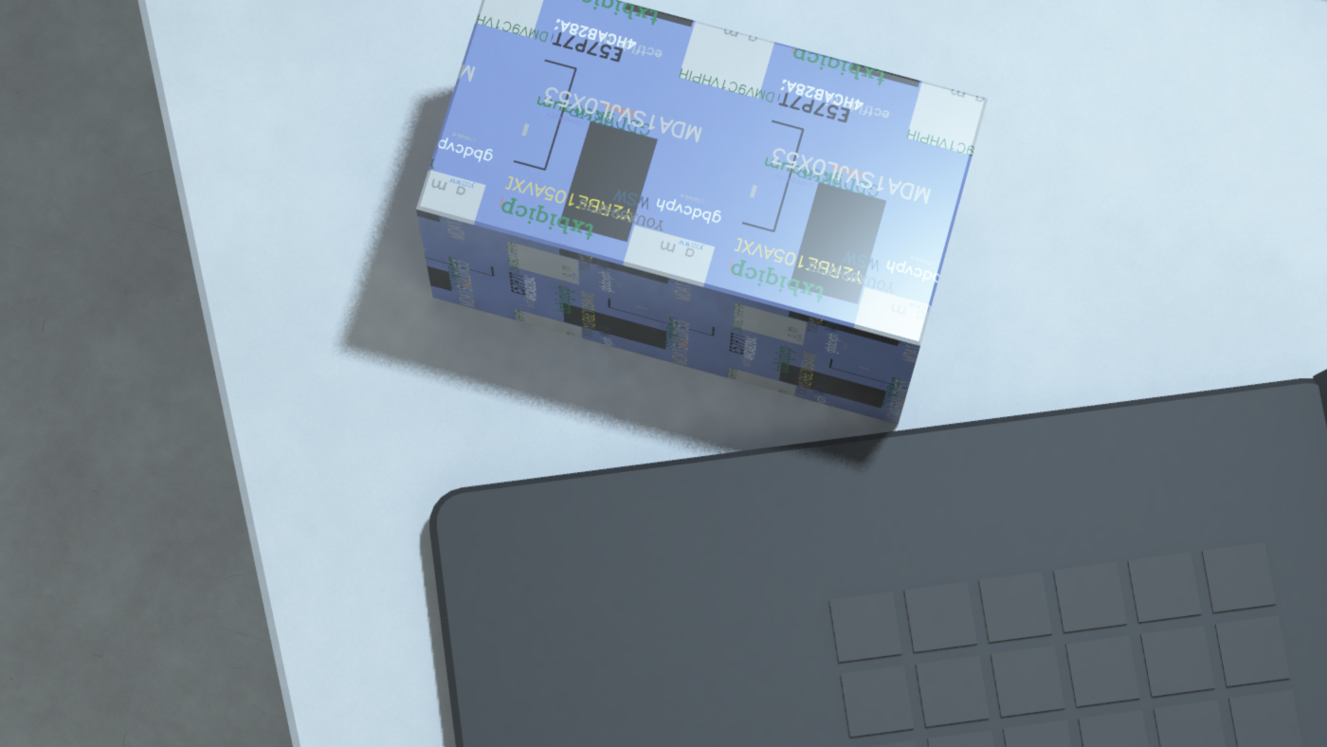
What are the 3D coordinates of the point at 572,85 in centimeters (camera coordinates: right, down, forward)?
(-2.2, -7.0, 84.7)

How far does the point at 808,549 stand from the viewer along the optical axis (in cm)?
88.1

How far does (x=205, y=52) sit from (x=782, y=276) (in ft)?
0.615

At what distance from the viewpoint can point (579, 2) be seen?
853 millimetres

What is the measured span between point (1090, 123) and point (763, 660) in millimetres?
171

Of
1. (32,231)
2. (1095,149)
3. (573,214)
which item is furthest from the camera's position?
(32,231)

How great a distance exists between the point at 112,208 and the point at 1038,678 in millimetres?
853

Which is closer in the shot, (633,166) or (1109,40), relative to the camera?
(633,166)

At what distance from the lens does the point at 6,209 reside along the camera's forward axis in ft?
5.358

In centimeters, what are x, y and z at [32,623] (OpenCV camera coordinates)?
(-28.5, 11.3, 158.0)

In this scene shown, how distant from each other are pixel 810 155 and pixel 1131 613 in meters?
0.144

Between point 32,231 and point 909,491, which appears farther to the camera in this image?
point 32,231

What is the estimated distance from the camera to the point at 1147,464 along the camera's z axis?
888mm

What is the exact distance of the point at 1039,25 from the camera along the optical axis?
93.2 centimetres

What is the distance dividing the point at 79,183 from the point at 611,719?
0.829 meters

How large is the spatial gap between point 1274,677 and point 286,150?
0.290m

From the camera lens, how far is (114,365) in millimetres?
1613

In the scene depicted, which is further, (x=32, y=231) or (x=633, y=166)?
(x=32, y=231)

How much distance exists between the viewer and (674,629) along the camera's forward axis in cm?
87.5

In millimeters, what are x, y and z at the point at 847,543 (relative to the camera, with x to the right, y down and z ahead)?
(46, 43, 882)

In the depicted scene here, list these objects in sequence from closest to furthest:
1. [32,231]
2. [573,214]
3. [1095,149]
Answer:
[573,214]
[1095,149]
[32,231]

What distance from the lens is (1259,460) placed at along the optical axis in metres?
0.888

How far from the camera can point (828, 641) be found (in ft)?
2.870
